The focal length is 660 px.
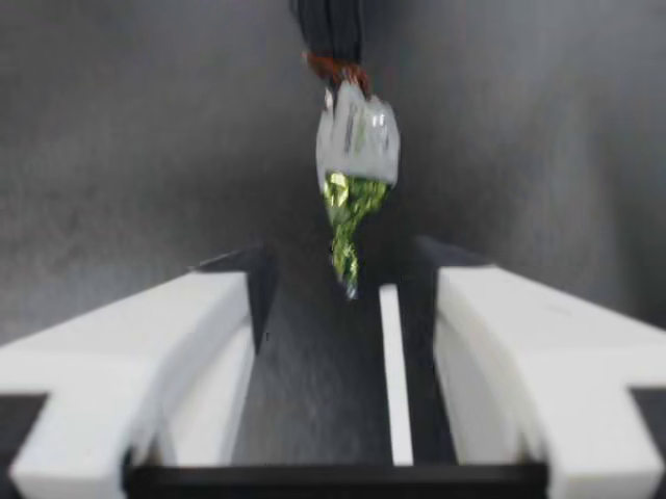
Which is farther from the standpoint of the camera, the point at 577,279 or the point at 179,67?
the point at 179,67

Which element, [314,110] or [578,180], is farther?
[314,110]

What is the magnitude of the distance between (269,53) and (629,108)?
9.19 inches

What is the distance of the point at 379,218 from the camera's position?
0.38 metres

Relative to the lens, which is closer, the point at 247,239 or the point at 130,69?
the point at 247,239

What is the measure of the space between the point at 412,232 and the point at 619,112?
14.8cm

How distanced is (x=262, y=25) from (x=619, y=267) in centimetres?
28.7

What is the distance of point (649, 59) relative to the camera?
1.354ft

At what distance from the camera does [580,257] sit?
35.6 centimetres

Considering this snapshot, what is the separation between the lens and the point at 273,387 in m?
0.34

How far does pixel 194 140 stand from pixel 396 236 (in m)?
0.15

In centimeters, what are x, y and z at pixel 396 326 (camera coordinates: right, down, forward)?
(3.5, 3.6, 34.8)

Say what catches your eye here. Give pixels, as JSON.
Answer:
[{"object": "green twist", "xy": [346, 212]}]

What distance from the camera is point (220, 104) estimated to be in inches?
17.19

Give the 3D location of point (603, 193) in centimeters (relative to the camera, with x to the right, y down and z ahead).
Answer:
(15.3, -3.7, 37.2)

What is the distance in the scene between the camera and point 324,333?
353mm

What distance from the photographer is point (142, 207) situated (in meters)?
0.41

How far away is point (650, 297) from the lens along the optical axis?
341mm
